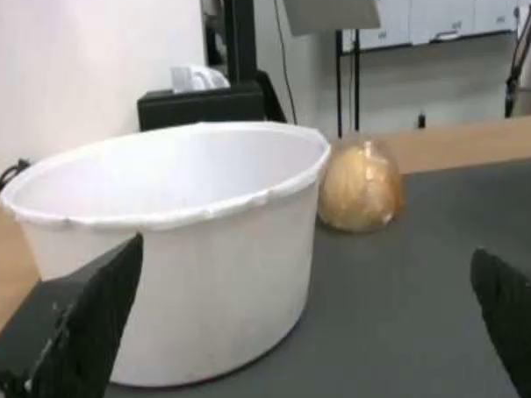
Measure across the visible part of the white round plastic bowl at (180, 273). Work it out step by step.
Actual size: about 22.0 cm
Endpoints: (157, 130), (199, 382)
Apparent size = sqrt((199 - 157)^2 + (382 - 130)^2) = 255 px
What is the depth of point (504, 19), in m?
3.049
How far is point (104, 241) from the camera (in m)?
0.235
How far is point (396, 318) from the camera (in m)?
0.331
